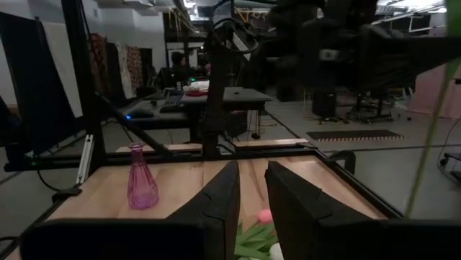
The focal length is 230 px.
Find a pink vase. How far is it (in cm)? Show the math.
Pixel: (141, 185)
Opposite edges: (137, 143), (144, 209)
Size in pixels = sqrt((144 - 137)**2 + (209 - 143)**2) = 66 px
True size ~ 15.2 cm
Depth = focal length * true size / size in pixels = 230 * 15.2 / 66 = 53.0 cm
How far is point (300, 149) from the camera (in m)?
0.82
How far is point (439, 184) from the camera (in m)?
2.15
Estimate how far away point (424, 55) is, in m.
0.20
